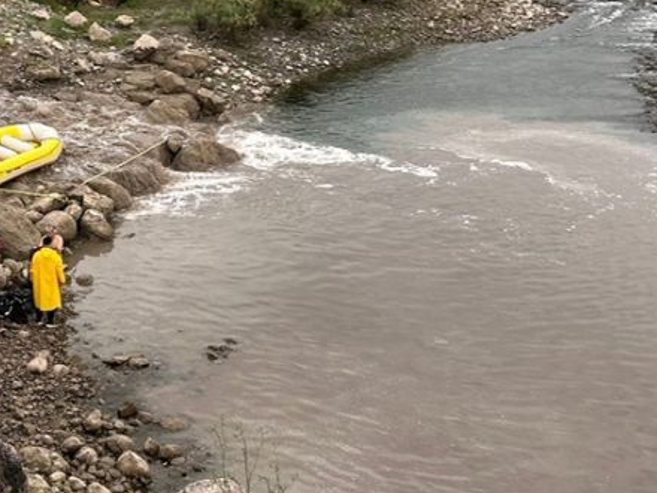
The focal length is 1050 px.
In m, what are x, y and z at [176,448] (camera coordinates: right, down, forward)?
(-1.75, 2.32, 12.12)

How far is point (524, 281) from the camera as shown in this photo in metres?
16.7

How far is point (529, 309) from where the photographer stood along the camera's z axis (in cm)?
1588

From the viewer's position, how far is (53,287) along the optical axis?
14183mm

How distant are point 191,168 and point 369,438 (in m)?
9.09

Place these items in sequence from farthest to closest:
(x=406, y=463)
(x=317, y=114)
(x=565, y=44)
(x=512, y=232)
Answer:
1. (x=565, y=44)
2. (x=317, y=114)
3. (x=512, y=232)
4. (x=406, y=463)

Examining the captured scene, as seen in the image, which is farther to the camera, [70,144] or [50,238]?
[70,144]

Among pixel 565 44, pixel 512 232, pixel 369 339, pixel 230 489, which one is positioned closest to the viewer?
pixel 230 489

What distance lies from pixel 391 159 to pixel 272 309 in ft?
22.9

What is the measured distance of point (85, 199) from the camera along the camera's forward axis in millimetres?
17741

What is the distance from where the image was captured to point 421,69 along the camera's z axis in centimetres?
2812

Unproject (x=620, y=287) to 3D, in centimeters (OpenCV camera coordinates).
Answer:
(430, 58, 1667)

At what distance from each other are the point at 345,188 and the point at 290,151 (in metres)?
2.33

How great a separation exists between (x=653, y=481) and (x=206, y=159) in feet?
35.8

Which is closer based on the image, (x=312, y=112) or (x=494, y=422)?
(x=494, y=422)

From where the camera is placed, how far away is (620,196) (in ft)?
65.7

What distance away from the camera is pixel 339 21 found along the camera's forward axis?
1200 inches

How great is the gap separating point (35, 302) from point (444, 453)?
582 centimetres

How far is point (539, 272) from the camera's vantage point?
17.0m

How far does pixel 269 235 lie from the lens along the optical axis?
17742mm

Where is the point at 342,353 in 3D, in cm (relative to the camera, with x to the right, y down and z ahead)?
(16, 142, 1442)

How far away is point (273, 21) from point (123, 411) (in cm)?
1839
